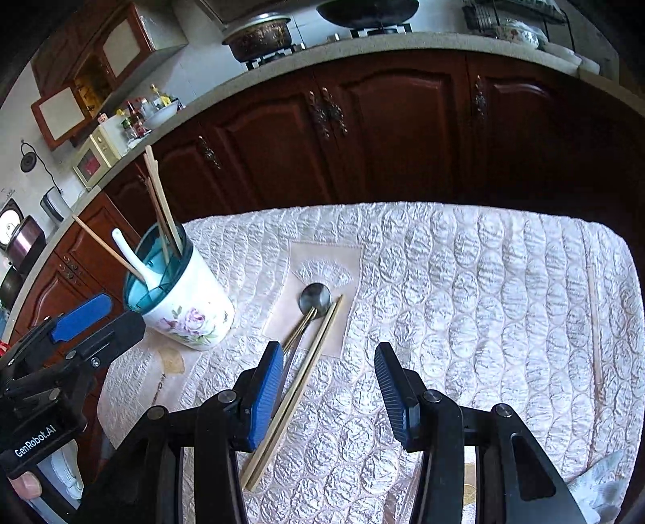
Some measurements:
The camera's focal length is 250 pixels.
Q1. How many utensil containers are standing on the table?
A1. one

Q2. Which is closer to where the photo was taken from, the chopsticks @ [298, 383] or the cabinets @ [403, 133]? Tell me briefly.
A2. The chopsticks sit closer.

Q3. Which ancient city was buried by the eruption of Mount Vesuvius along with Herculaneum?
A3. Pompeii was buried by the eruption in 79 AD.

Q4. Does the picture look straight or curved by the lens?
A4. curved, like a wide-angle lens

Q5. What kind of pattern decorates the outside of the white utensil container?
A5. floral

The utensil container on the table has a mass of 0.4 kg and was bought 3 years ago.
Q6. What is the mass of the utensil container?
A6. 0.4 kg

